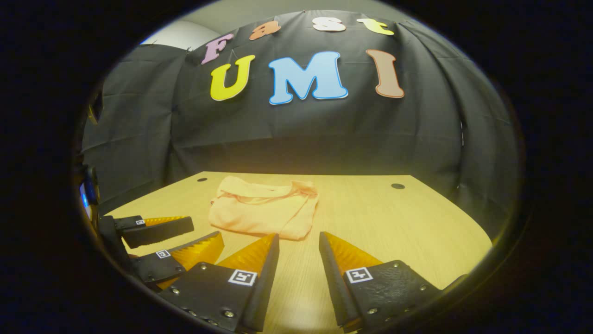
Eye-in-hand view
[request] Relative to the camera, is the shirt at 264,211 nearer than pixel 419,154?
(A) Yes (B) No
[reply] (A) Yes
[request] At what distance from the camera does pixel 174,155 appear?
(A) 1.20 meters (B) 0.80 meters
[reply] (B) 0.80 meters
[request] Quick one: depth of pixel 279,70?
(A) 0.55 meters (B) 0.27 meters
[reply] (A) 0.55 meters
